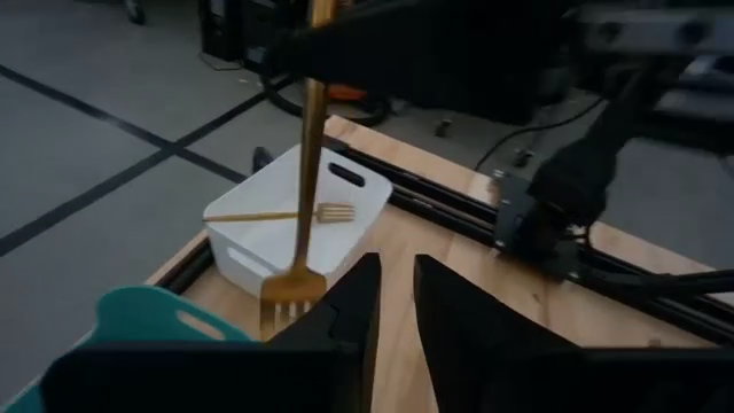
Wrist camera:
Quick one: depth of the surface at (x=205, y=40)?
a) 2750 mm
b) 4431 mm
a
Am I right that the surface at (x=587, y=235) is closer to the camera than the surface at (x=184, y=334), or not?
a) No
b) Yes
a
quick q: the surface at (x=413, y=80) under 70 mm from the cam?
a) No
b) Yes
a
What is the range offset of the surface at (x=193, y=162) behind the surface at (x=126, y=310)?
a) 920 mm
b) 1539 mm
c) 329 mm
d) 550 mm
b
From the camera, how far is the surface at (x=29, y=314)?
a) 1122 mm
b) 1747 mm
a
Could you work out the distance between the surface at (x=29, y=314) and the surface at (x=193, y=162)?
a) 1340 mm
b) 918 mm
b
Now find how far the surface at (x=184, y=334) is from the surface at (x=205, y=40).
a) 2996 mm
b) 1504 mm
a
